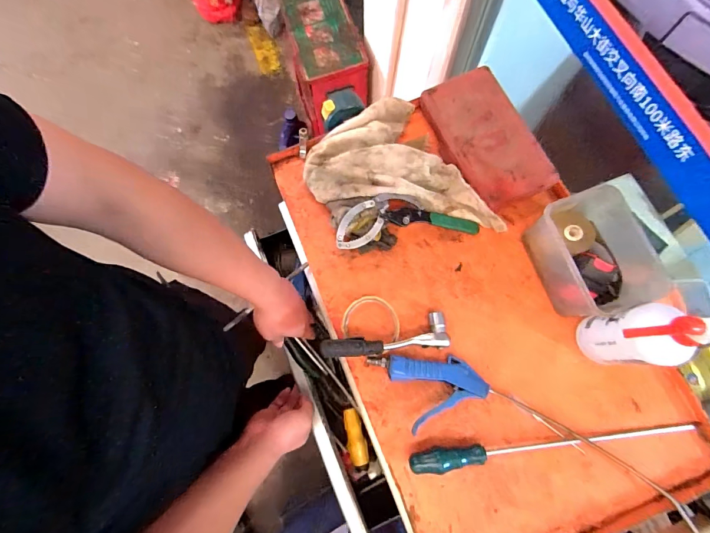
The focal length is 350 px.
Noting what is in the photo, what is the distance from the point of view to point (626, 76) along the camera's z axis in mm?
437

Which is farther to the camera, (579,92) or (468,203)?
(579,92)

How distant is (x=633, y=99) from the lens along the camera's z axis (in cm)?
43.7

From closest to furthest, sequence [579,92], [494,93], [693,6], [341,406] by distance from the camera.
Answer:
1. [693,6]
2. [494,93]
3. [341,406]
4. [579,92]

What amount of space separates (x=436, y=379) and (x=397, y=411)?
7.7 centimetres

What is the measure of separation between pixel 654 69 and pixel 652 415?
45.1 centimetres

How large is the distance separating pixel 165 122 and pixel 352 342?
2061mm

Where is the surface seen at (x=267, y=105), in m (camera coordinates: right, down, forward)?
(-0.508, -0.930, 2.010)

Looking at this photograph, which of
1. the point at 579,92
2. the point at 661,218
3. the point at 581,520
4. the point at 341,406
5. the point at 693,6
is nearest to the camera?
the point at 693,6

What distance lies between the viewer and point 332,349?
492mm

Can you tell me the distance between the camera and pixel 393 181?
0.53 m

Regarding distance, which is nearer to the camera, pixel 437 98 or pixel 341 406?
pixel 437 98

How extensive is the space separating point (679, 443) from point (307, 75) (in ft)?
3.98

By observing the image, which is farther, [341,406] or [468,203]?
[341,406]

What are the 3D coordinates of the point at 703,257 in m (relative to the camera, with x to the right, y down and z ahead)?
(1.091, -0.029, 1.085)

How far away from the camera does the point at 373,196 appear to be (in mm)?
534

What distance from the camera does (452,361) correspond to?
0.51 m

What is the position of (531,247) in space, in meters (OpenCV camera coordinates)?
(0.262, -0.028, 0.517)

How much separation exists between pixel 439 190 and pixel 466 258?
119 millimetres

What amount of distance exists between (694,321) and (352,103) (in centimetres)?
52.8

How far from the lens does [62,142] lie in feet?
0.98

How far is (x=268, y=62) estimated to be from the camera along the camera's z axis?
2046mm

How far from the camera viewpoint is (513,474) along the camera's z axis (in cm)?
48.2
